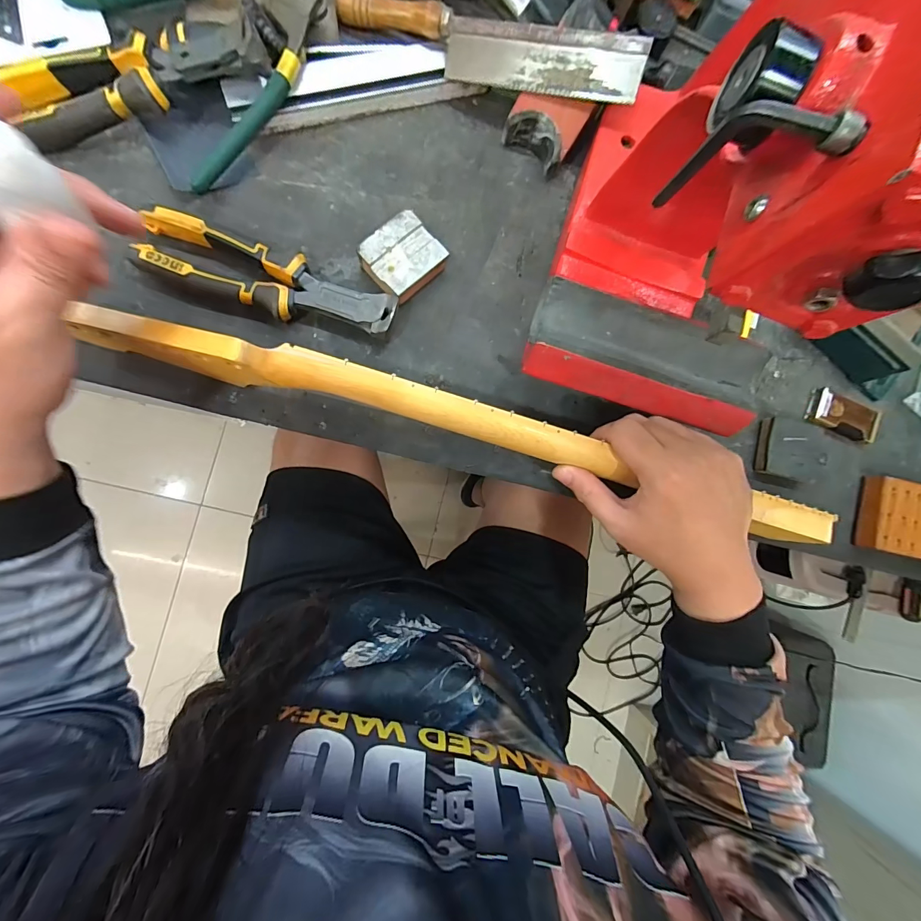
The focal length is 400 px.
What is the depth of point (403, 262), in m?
0.332
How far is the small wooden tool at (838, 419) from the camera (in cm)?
40.6
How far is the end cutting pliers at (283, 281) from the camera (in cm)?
33.0
